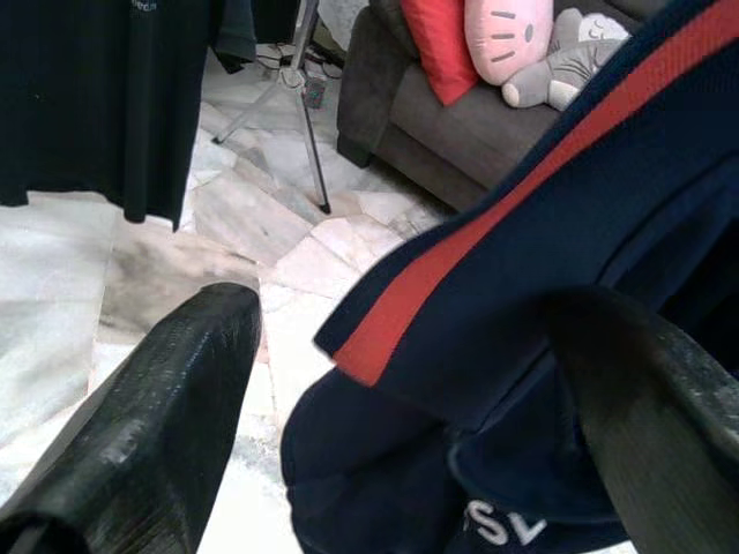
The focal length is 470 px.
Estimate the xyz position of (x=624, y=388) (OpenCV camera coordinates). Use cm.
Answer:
(4.0, 1.8, 7.4)

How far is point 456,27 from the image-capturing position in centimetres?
122.2

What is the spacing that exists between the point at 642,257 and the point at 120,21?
0.80m

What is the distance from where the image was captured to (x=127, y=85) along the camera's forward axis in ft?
2.42

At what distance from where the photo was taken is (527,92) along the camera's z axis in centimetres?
128.7

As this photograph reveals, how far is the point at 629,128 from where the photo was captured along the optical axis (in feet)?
0.27

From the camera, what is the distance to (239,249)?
1123mm

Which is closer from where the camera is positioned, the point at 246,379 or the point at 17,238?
the point at 246,379

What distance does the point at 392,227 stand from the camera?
4.671 feet

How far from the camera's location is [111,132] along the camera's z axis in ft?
2.60

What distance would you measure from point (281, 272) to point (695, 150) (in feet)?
3.52

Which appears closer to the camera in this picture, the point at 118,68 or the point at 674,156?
the point at 674,156

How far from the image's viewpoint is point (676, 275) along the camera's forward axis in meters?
0.10

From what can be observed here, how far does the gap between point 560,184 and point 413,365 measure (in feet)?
0.17

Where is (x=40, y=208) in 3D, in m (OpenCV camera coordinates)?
(-0.728, -0.148, 1.007)

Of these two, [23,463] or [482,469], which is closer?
[482,469]

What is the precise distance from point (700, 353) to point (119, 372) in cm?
8.4

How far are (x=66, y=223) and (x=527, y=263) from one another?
115.2 cm

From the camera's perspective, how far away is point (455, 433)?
0.411 ft

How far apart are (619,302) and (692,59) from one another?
0.139 feet

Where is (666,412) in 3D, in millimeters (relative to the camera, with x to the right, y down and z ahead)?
(41, 19, 64)

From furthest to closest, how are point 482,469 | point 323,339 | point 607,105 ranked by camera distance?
1. point 482,469
2. point 323,339
3. point 607,105

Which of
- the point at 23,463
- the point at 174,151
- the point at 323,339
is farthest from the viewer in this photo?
the point at 174,151
